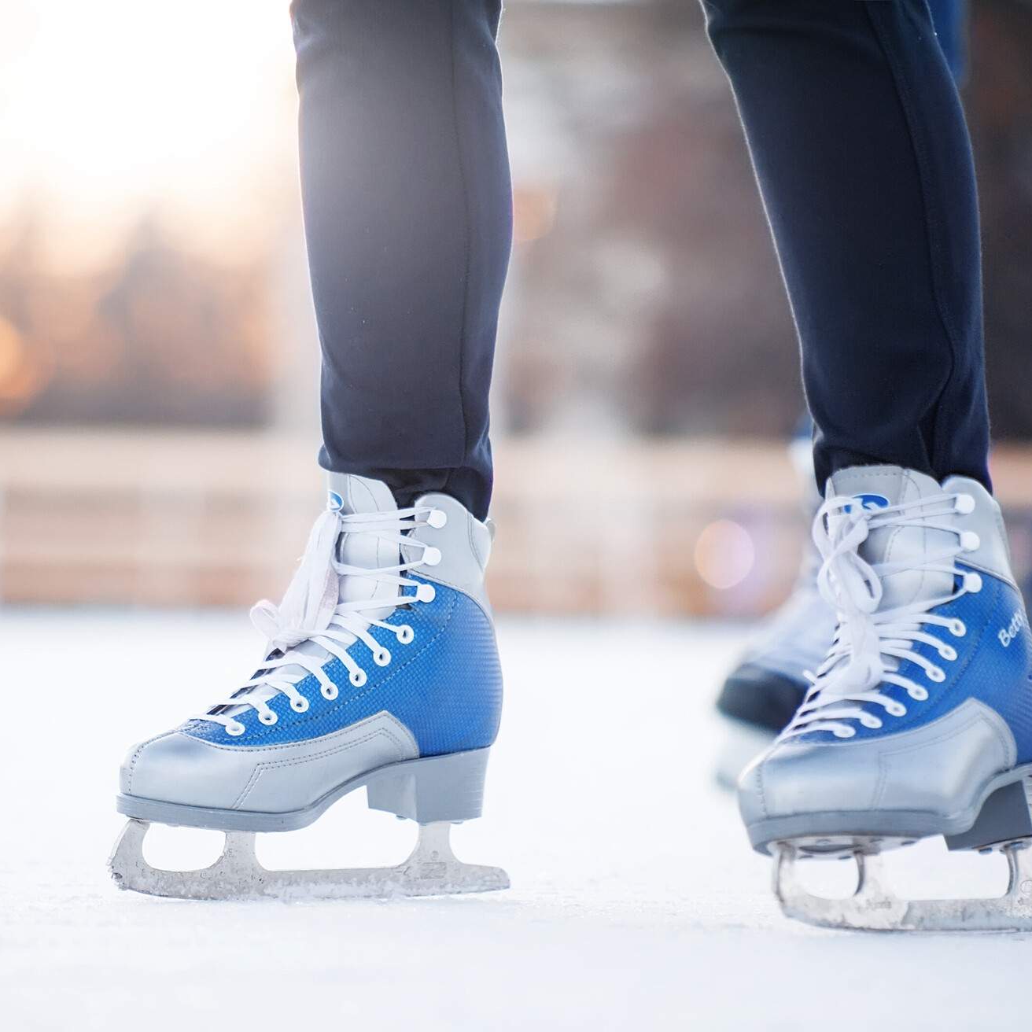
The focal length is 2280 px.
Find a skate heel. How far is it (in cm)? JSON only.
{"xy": [432, 787], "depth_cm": 156.6}
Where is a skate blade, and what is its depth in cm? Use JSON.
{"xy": [300, 882], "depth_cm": 153.6}
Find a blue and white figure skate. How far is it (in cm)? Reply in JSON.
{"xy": [340, 710], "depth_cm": 154.1}
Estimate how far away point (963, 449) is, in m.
1.509
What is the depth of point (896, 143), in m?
1.503
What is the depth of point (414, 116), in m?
1.589
